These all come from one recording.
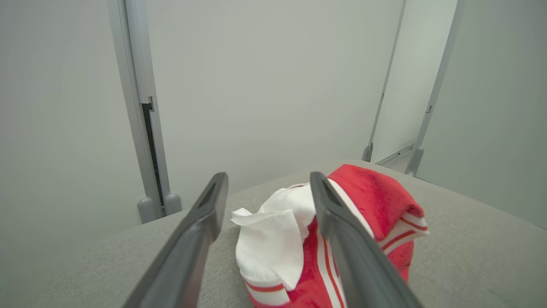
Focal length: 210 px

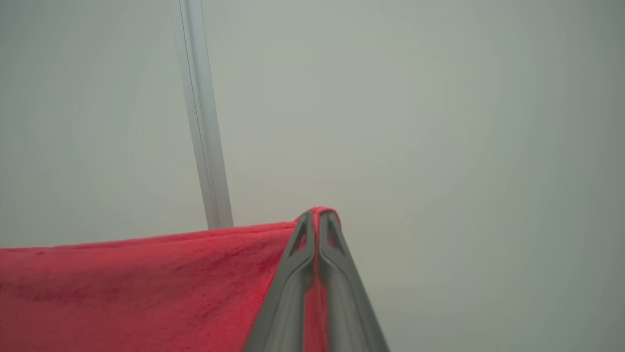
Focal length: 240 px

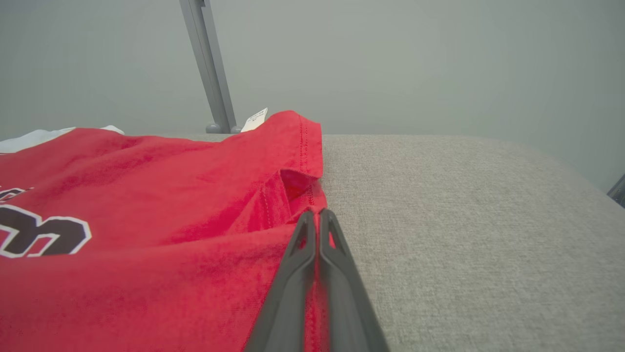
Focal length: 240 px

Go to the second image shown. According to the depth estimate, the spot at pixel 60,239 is 57.8cm from the camera.
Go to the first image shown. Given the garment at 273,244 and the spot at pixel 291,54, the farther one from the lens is the spot at pixel 291,54.
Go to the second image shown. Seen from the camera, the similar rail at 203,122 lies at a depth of 45.7cm.
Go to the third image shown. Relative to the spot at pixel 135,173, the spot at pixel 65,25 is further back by 26.1cm.
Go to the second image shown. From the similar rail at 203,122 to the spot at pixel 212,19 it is 17.5cm.
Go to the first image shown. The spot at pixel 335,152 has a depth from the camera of 99.6cm.
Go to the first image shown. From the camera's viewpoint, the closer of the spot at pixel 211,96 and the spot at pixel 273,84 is the spot at pixel 211,96.
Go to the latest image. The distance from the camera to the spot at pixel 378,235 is 14.8cm.
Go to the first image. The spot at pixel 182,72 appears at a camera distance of 49.2cm.
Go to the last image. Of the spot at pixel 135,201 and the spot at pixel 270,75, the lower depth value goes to the spot at pixel 135,201.
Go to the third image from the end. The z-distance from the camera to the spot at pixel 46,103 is 37.3cm.
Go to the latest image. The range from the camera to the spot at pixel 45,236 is 13.3cm.
